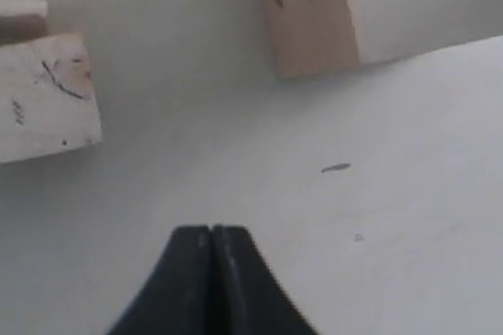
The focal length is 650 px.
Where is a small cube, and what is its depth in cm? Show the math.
Pixel: (29, 91)
Edges: (20, 43), (43, 154)
Apparent span = sqrt((43 - 20)**2 + (154 - 43)**2) = 113 px
True span ~ 3.8 cm
Depth = focal length * true span / apparent span = 650 * 3.8 / 113 = 21.9 cm
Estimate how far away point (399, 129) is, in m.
0.291
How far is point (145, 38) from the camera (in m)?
0.265
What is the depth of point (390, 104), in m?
0.290
